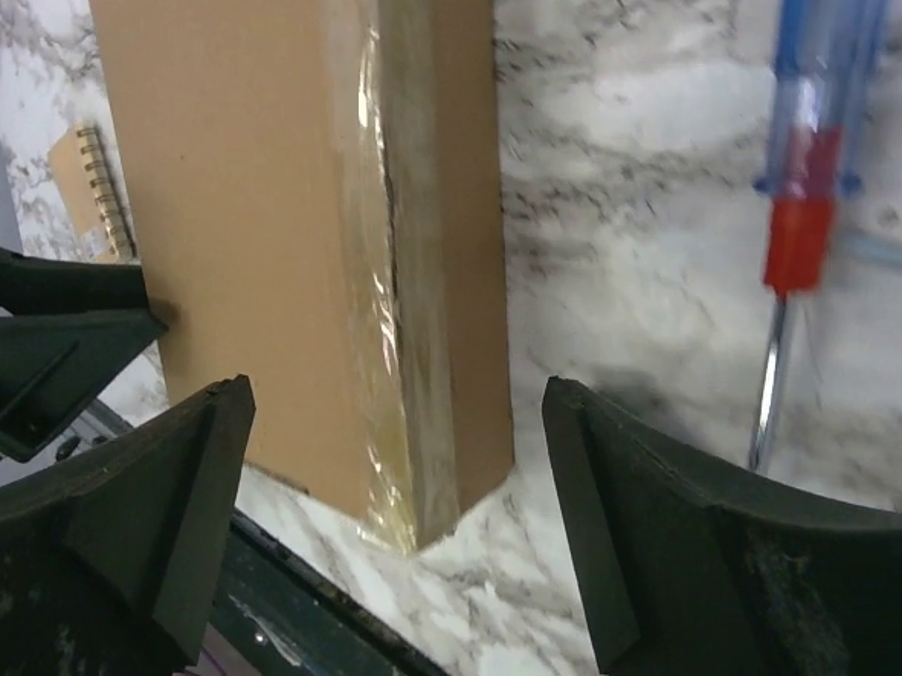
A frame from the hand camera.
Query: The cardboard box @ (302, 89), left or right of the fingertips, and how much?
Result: 31 mm to the left
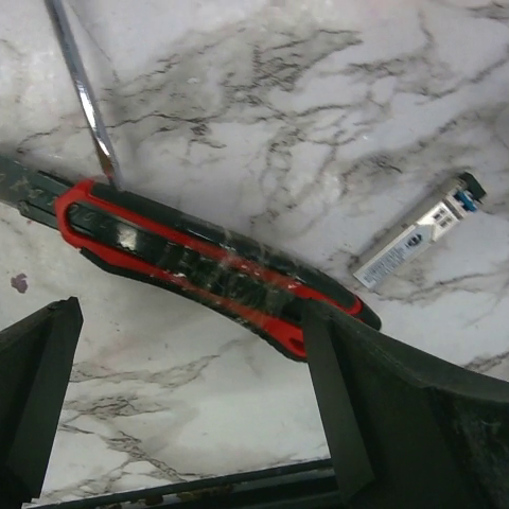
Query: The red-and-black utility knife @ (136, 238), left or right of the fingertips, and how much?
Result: 19 mm to the left
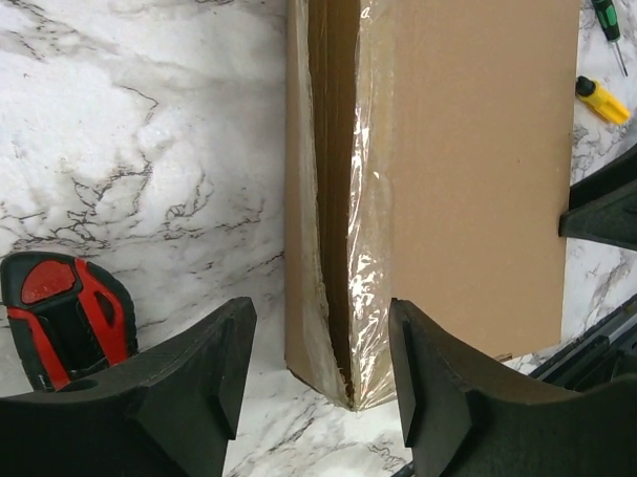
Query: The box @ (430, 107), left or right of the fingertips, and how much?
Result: 49 mm to the right
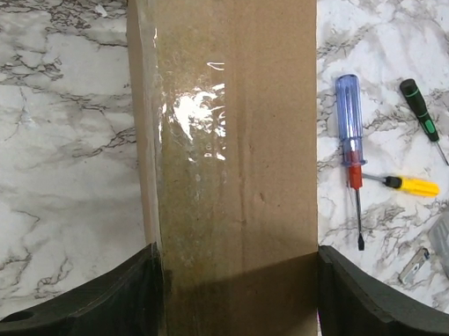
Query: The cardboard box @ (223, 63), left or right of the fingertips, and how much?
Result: 5 mm to the left
